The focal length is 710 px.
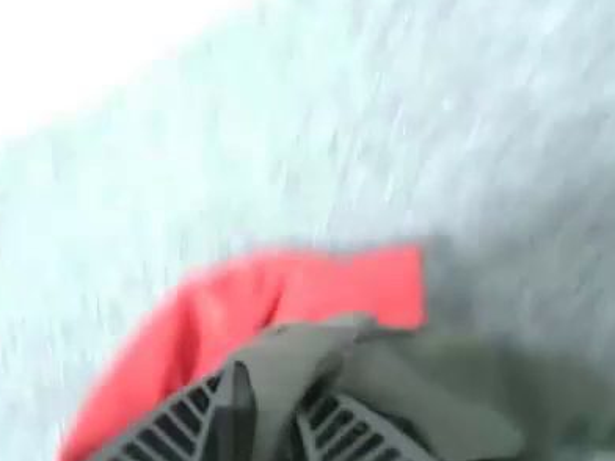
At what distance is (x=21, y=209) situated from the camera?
508mm

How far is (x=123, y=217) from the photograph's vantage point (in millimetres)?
450

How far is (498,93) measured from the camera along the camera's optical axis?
340mm

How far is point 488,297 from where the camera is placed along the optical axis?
0.31 m

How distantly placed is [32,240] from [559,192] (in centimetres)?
35.1

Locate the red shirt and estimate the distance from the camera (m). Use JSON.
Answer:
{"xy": [256, 300], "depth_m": 0.345}

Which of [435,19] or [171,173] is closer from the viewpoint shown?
[435,19]

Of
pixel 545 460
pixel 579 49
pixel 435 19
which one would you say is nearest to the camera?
pixel 545 460

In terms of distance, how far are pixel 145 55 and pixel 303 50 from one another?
130 millimetres

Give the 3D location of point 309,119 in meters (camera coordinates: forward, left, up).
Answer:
(0.394, -0.001, 0.061)

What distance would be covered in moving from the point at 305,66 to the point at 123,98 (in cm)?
14.5

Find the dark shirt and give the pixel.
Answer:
[469,416]

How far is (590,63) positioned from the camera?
321 mm

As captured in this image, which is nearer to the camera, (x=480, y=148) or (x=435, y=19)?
(x=480, y=148)

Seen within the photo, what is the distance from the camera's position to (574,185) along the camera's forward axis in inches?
12.13

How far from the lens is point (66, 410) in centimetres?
42.7

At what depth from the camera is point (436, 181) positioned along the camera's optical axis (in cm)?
34.3

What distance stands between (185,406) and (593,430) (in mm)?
194

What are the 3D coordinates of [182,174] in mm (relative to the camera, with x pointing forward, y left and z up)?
(433, 76, 34)
